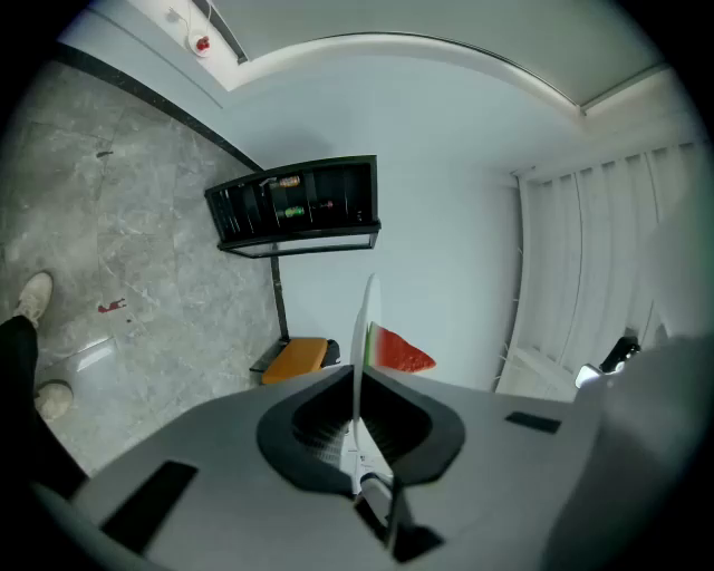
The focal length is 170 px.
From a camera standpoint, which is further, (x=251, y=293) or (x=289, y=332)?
(x=289, y=332)

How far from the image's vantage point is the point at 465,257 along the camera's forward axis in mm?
1379

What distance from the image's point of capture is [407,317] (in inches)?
59.58

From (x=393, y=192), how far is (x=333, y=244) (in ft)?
2.388

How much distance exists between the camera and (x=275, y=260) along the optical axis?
1.574 m

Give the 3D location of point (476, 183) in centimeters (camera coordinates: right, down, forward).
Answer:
(112.9, -94.9, 123.7)

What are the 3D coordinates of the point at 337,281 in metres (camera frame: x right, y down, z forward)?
(-0.173, -0.028, 1.538)

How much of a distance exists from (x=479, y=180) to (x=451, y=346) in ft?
5.403

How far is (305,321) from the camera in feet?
5.333

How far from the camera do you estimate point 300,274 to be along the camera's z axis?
1.568 metres

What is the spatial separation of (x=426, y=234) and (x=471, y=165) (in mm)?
812

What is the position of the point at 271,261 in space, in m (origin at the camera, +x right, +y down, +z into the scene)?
(-0.852, -0.233, 1.586)

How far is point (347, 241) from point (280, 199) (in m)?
0.553

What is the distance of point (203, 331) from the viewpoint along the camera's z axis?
0.780m

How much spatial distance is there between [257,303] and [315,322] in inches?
22.58

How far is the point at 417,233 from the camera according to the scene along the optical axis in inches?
55.27

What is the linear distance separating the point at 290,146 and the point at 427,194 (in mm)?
1210

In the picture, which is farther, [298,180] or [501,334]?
[501,334]

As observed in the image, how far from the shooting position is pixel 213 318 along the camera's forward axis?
34.30 inches

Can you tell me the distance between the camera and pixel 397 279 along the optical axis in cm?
147.8

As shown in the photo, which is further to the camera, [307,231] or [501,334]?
[501,334]
